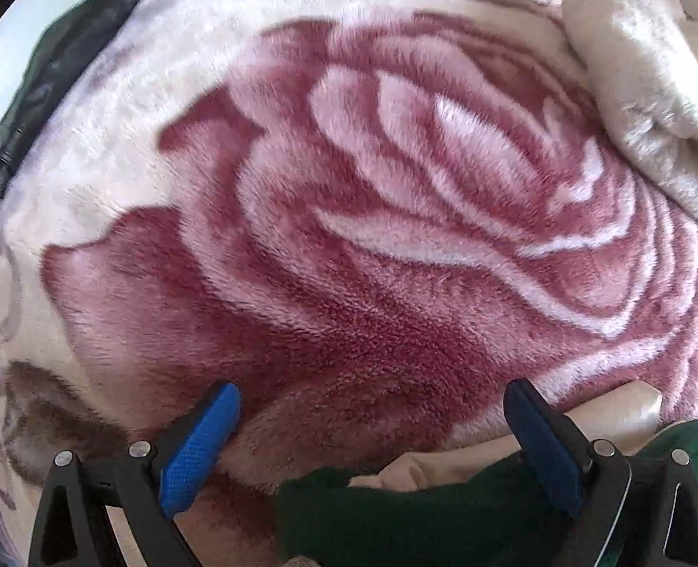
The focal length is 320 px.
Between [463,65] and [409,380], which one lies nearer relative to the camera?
[409,380]

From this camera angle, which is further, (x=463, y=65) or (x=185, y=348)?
(x=463, y=65)

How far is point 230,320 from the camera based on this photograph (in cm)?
12.8

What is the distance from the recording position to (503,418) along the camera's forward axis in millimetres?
123

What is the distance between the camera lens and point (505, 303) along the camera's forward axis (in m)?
0.135

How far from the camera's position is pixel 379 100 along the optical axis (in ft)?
0.513

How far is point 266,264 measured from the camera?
134 mm

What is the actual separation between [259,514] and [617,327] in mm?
217

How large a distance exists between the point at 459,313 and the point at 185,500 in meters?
0.126

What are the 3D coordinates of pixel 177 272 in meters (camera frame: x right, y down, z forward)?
(-0.081, -0.005, 0.133)

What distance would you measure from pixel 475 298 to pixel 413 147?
0.271ft

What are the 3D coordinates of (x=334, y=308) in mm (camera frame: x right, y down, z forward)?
(-6, 10, 130)

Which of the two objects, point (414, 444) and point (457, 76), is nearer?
point (414, 444)

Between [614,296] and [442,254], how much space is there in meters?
0.118

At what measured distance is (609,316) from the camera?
0.138m

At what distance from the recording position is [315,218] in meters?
0.139

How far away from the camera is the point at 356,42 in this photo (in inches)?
6.69

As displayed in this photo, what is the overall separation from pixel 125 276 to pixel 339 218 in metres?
0.114

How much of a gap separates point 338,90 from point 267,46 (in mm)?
74

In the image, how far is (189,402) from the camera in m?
0.120

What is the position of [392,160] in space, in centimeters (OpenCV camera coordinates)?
(2.1, -6.1, 14.7)
